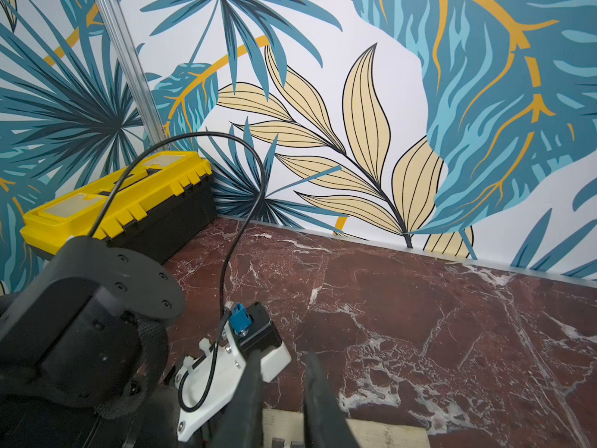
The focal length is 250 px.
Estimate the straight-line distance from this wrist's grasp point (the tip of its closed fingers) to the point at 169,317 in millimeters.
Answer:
76

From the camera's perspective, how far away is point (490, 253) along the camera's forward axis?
0.494 meters

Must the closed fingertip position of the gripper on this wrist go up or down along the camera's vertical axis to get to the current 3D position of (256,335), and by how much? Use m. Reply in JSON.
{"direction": "down", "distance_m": 0.028}

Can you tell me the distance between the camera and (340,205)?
1.883ft

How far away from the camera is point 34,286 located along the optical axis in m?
0.113

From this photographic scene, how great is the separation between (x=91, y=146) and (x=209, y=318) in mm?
484

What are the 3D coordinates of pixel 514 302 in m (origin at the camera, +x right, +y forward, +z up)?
(0.324, 0.404, -0.110)

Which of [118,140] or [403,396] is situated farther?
[118,140]

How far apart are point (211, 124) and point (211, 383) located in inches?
22.45

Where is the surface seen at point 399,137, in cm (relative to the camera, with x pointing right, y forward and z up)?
(17.8, 46.1, 14.5)

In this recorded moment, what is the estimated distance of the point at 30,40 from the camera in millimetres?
442

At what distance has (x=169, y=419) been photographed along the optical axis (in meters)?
0.170

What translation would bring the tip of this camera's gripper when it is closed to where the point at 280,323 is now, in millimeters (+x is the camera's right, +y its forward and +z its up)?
(-24, 313, -101)

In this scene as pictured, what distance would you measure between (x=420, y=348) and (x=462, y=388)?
0.185 ft

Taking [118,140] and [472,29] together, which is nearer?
[472,29]

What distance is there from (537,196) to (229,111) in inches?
23.38

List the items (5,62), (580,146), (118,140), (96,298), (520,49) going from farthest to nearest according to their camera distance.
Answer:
(118,140) > (5,62) > (580,146) > (520,49) > (96,298)

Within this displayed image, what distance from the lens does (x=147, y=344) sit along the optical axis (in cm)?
12.8

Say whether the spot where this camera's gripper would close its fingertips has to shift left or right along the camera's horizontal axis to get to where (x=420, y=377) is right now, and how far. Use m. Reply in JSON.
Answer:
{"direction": "right", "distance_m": 0.158}

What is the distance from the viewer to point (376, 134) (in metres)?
0.474

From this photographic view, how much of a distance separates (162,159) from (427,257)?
63.0 centimetres

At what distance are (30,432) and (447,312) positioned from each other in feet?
1.499

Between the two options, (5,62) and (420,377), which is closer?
(420,377)

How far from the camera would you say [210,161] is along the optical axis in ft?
2.199

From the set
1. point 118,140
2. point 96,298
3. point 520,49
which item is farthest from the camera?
point 118,140

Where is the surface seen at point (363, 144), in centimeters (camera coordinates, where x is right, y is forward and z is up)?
(12.2, 49.2, 14.3)

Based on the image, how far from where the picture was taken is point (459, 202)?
1.554 feet
